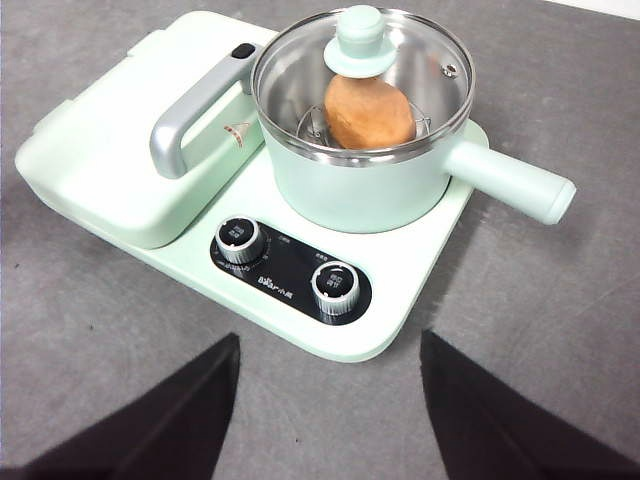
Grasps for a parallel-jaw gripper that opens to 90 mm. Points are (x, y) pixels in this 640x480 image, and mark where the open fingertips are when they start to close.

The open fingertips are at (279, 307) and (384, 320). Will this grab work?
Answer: No

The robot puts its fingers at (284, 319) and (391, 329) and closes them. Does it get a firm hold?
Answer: No

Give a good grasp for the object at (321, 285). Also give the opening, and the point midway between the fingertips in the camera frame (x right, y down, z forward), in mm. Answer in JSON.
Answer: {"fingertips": [[299, 295], [374, 290]], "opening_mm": 53, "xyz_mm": [6, 39, 323]}

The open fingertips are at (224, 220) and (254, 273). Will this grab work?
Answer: Yes

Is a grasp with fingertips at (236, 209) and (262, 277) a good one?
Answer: Yes

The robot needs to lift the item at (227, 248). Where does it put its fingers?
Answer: [[211, 224], [273, 266]]

